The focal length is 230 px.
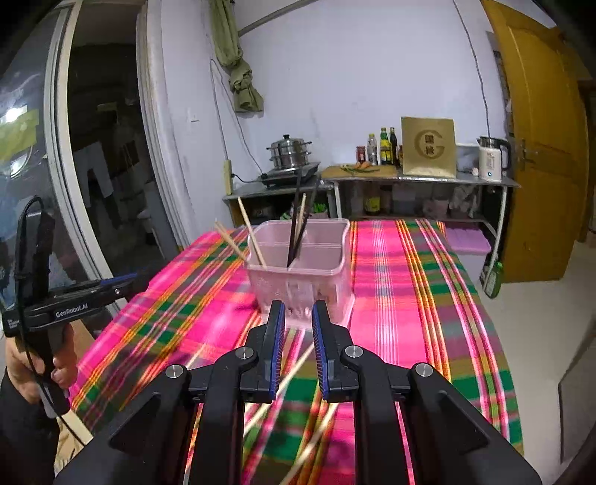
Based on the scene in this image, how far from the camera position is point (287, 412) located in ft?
0.727

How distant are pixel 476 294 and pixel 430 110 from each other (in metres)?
1.419

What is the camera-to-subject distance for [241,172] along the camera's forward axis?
157.9cm

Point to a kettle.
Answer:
(492, 159)

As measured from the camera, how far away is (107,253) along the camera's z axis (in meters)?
2.371

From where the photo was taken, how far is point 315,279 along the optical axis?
0.947 ft

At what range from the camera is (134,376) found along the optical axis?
0.273m

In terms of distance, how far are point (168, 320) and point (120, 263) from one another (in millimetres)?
2915

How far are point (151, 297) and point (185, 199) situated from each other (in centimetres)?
88.1

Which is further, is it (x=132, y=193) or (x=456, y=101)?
(x=132, y=193)

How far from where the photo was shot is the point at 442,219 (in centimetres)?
127.9

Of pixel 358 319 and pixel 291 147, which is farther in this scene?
pixel 291 147

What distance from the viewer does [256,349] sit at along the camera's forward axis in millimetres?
82

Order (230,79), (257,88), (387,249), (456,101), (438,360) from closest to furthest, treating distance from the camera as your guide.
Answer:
(438,360) → (387,249) → (456,101) → (230,79) → (257,88)

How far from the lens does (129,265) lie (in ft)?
7.693

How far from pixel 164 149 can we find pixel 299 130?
37.85 inches

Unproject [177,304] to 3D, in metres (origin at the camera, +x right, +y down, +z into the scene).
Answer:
(-0.260, 0.119, 0.444)

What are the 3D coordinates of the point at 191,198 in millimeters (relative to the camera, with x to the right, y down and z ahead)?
(-611, -304, 1218)
